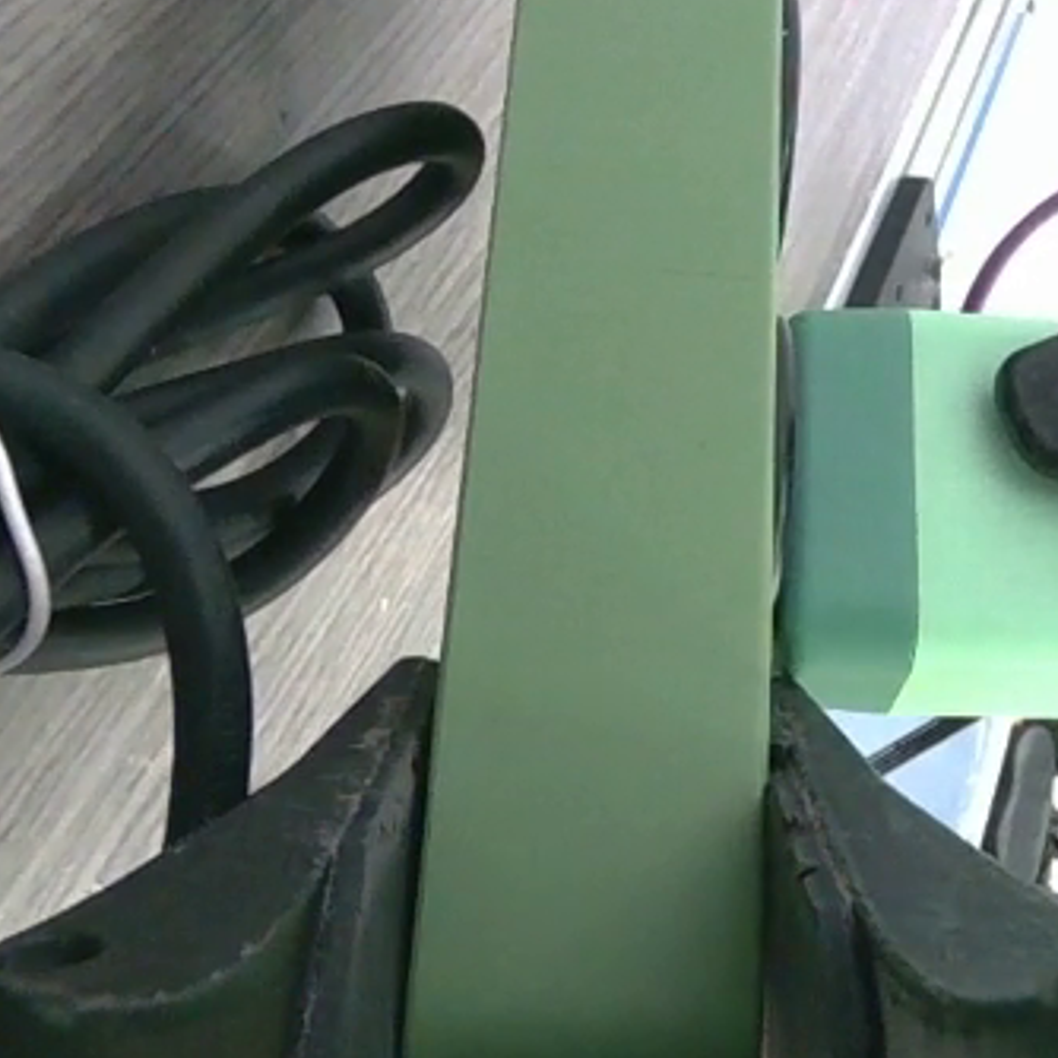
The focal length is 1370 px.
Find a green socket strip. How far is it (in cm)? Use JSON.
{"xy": [581, 1018], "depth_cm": 10.5}
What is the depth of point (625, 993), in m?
0.106
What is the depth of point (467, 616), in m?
0.117
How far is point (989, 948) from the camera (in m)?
0.070
